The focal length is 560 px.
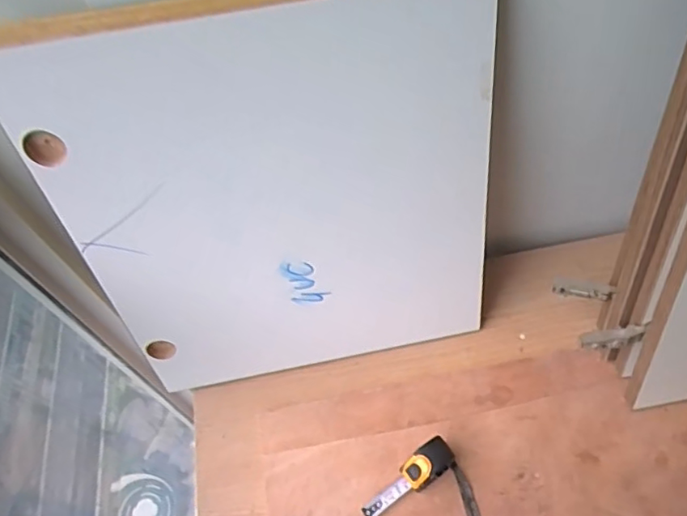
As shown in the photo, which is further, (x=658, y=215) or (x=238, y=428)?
(x=238, y=428)

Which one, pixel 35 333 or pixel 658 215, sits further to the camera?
pixel 35 333

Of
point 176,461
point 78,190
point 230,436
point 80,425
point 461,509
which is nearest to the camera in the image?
point 78,190

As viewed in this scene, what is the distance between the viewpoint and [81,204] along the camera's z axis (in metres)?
0.544

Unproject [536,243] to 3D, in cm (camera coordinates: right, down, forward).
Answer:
(28.0, -2.1, 79.9)

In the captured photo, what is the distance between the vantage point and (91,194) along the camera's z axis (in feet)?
1.777

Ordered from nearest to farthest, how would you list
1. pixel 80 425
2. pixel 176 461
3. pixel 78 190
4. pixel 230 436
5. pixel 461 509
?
pixel 78 190 < pixel 461 509 < pixel 230 436 < pixel 80 425 < pixel 176 461

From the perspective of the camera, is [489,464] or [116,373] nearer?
[489,464]

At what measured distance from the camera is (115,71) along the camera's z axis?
48.1 centimetres

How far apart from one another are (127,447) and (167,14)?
69.2 centimetres

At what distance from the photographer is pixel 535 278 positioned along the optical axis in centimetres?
81.1

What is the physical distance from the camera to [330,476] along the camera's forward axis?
676 millimetres

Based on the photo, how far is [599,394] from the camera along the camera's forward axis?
27.17 inches

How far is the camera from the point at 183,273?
0.648 m

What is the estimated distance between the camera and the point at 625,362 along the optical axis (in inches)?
27.17

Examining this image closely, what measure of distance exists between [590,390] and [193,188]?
534 mm

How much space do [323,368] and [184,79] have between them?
412 millimetres

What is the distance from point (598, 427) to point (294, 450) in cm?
37.7

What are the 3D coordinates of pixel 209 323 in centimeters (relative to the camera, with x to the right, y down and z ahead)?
(-16.6, 8.2, 70.7)

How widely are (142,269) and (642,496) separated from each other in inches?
24.45

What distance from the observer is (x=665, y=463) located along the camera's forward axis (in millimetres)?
637

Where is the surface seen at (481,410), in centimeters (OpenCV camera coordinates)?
(17.6, 19.3, 69.4)

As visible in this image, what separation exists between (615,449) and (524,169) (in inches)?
14.52
